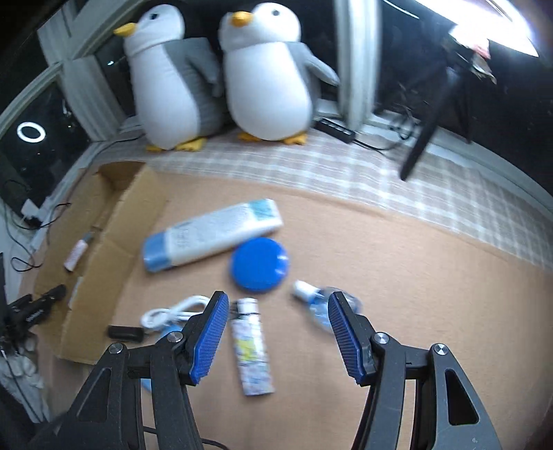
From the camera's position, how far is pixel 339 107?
11.30 inches

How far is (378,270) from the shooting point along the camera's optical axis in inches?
7.00

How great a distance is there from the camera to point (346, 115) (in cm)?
28.1

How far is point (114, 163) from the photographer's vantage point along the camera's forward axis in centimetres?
24.0

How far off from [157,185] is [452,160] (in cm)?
43.4

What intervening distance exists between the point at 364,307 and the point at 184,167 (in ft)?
1.01

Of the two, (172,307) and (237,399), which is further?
(172,307)

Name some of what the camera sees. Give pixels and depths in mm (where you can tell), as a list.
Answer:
- blue round lid (259,263): 183 mm
- white lighter (251,343): 154 mm
- black stick (124,332): 164 mm
- white cable (173,312)
- checked cloth (346,166): 248 mm
- box (107,242): 172 mm

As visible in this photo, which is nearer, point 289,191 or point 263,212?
point 263,212

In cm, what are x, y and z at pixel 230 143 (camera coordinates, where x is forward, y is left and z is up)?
(30.8, 7.4, 15.2)

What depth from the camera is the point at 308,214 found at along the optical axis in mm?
218

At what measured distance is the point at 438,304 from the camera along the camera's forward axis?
150 mm

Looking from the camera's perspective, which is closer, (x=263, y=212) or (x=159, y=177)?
(x=263, y=212)

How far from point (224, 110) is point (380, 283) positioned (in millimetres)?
336

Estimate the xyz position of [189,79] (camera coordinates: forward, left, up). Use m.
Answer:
(0.231, 0.131, 0.240)

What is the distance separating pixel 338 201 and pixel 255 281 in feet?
0.40

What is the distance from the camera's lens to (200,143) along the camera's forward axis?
31.3 centimetres

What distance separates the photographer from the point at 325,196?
0.742 ft
